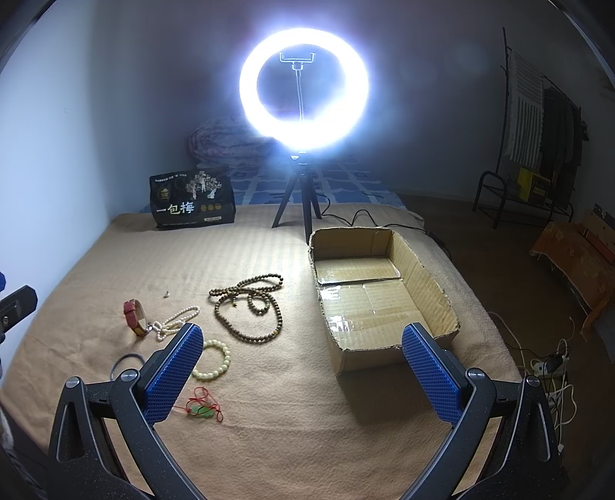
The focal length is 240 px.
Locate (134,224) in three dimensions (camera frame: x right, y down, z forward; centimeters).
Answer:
(-52.9, -9.7, 60.4)

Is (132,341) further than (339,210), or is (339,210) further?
(339,210)

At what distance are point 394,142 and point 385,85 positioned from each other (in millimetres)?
447

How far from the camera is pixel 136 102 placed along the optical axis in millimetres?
612

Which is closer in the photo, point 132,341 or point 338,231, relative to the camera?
point 132,341

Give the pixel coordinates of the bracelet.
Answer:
(213, 359)

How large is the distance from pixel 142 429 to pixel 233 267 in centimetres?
41.8

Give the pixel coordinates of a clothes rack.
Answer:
[538, 127]

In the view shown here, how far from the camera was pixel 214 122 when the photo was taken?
1035 millimetres

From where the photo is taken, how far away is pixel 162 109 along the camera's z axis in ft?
2.627

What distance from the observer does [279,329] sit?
1.056 ft

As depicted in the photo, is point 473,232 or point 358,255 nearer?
point 358,255

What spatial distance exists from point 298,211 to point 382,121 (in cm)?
129.8

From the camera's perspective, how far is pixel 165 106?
82.2 cm

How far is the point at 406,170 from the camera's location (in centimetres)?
165.4

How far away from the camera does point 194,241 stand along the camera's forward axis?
52.9 cm

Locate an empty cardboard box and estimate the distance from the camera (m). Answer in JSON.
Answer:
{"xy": [378, 292], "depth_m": 0.378}

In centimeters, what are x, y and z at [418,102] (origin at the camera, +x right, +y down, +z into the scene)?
(85.4, -113.4, 133.0)

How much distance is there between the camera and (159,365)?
6.9cm

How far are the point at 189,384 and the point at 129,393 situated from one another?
0.240 meters
